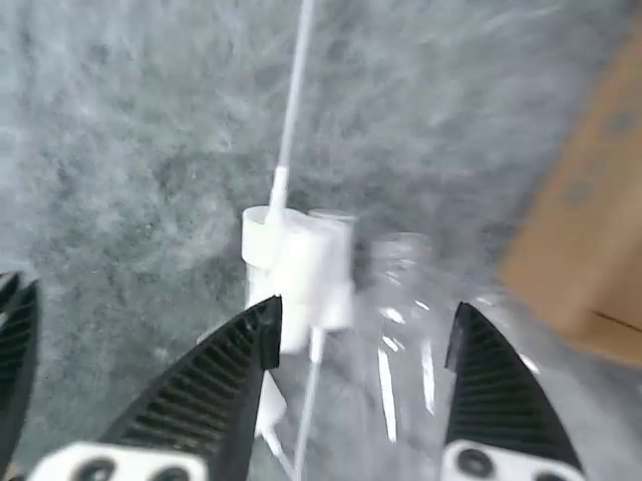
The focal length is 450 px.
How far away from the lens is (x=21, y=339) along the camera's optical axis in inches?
5.61

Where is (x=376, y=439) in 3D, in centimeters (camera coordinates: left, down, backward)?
(-2.0, 8.3, -19.1)

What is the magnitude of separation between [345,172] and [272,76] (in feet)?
0.133

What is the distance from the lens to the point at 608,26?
0.477 feet

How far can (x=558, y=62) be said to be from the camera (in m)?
0.148

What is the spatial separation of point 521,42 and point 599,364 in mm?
125

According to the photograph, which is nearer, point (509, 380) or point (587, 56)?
point (509, 380)

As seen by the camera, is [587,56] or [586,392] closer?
[587,56]

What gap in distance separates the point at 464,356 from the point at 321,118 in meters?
0.091

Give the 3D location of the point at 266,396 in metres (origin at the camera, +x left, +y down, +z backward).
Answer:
(0.026, 0.062, -0.182)

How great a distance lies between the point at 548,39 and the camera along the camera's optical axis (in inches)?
5.76

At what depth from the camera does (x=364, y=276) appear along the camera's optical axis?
0.171m

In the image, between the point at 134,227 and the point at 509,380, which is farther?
the point at 134,227

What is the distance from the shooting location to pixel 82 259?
17.2cm

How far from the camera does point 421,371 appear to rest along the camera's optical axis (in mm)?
182

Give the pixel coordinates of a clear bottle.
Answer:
(401, 300)

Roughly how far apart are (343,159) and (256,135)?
0.103 feet

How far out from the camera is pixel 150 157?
16.0 centimetres

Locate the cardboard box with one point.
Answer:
(592, 220)
